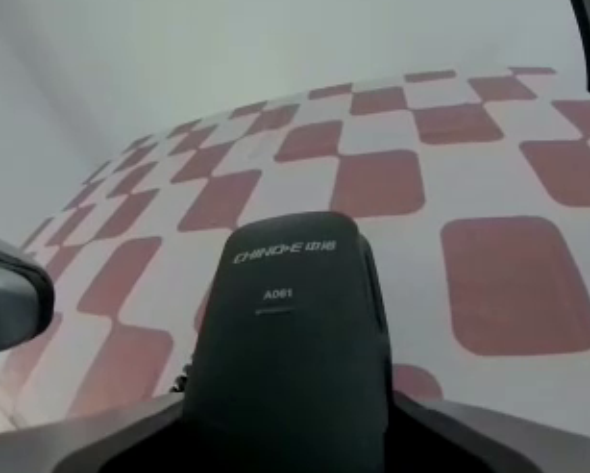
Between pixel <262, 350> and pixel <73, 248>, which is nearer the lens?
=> Pixel <262, 350> is nearer.
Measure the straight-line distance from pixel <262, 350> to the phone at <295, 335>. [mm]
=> Looks like 12 millimeters.
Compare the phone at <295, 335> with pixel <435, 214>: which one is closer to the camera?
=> Looks like the phone at <295, 335>.
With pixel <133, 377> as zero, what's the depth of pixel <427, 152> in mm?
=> 74 millimeters farther.
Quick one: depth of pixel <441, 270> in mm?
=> About 138 millimeters from the camera.
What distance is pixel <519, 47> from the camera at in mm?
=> I'd say 665 millimeters.
